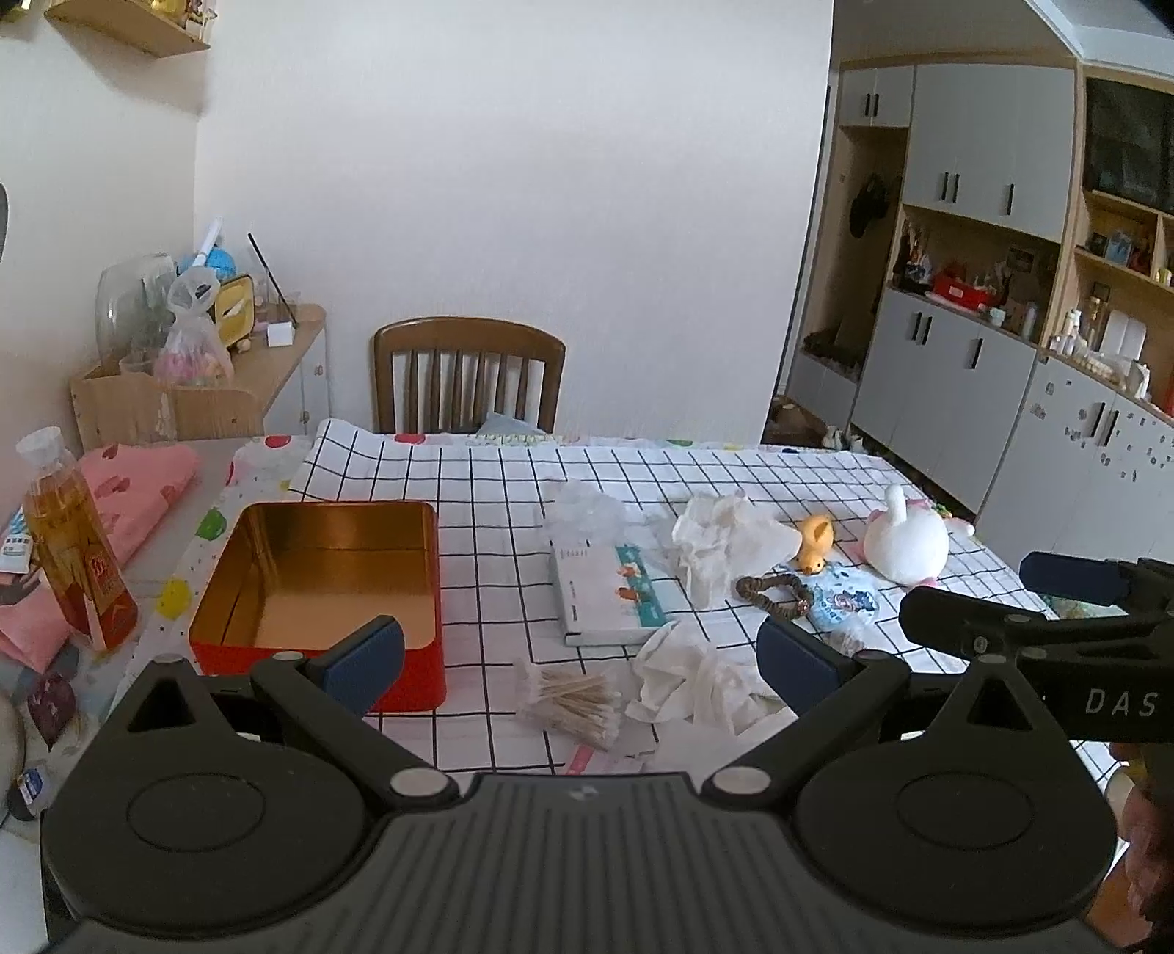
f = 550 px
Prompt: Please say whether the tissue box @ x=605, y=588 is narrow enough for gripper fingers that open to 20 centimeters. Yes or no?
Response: Yes.

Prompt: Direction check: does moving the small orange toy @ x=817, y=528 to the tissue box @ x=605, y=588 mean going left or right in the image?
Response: Left.

